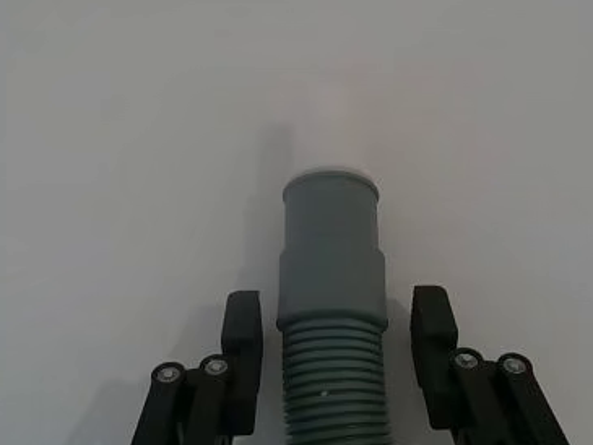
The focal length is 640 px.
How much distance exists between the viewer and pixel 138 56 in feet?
0.675

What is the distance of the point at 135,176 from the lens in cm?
18.8

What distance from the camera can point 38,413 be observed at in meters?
0.160

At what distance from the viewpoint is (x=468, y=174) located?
0.615 feet

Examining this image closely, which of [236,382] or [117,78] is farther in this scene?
[117,78]

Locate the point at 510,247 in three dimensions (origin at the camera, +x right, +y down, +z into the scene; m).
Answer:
(0.059, 0.007, 0.174)

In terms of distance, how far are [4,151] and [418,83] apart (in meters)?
0.125

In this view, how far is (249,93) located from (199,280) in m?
0.061

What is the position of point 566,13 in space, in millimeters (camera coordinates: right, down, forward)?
(92, -71, 217)

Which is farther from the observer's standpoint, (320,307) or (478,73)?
(478,73)

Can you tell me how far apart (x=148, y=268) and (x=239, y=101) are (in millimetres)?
59

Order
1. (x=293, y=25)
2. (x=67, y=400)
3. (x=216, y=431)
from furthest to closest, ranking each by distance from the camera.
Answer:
(x=293, y=25)
(x=67, y=400)
(x=216, y=431)

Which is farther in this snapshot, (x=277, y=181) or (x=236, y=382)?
(x=277, y=181)

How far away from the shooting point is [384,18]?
21.0 cm

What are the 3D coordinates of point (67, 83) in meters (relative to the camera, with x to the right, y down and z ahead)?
(-0.070, -0.043, 0.200)

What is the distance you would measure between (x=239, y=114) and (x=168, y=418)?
0.100 metres

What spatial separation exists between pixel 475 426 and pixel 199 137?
0.381ft

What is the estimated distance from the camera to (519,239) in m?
0.177

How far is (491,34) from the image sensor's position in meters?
0.210

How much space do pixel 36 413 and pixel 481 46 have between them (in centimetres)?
17.0

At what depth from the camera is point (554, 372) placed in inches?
6.23

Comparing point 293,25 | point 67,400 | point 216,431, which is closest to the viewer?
point 216,431

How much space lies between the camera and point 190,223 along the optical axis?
0.187 m
